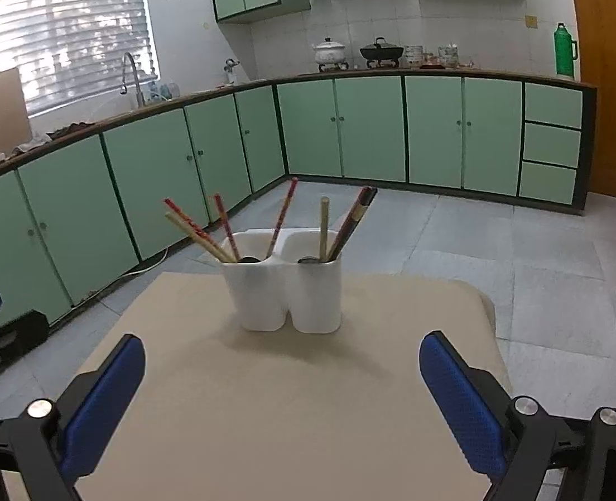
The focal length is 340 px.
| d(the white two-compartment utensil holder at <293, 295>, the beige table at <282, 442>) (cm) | 17 |
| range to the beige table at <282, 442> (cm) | 30 |
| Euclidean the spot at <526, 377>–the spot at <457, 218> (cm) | 107 |
